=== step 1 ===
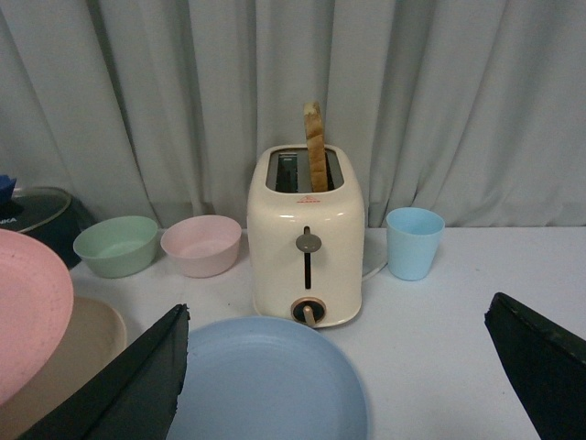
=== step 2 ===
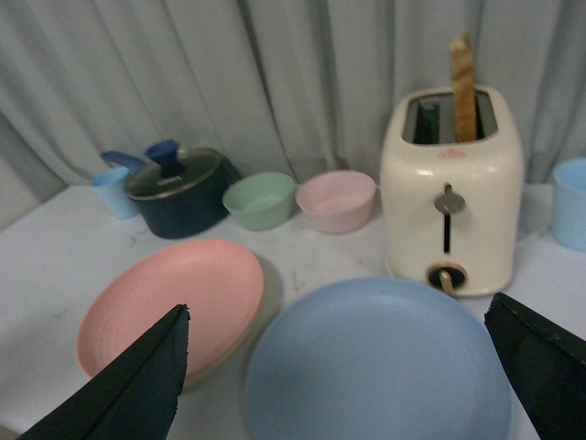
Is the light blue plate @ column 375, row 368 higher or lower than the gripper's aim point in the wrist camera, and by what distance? down by 21.6 cm
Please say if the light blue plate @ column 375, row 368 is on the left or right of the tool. right
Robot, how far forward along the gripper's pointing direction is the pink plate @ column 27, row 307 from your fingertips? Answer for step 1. 17.2 cm
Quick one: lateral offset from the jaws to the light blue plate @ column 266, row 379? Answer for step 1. left by 3.6 cm
